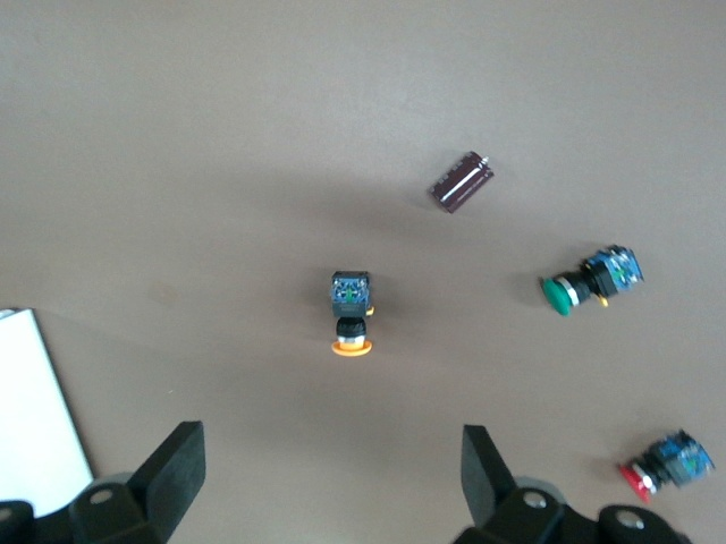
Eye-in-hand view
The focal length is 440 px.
Of the green-capped button at (591,285) and the spot at pixel (298,452), the shallower in depth is the green-capped button at (591,285).
The straight-line distance between the green-capped button at (591,285) and the red-capped button at (668,465) is twenty-one centimetres.
The estimated depth of the spot at pixel (619,275) from the camera is thirty-nine centimetres.
The camera is separated from the red-capped button at (668,465) by forty-four centimetres.
As the crow flies, the spot at pixel (376,254) to the spot at pixel (619,275) is twenty-two centimetres.
From where the picture was taken, the spot at pixel (376,254) is about forty-three centimetres away.
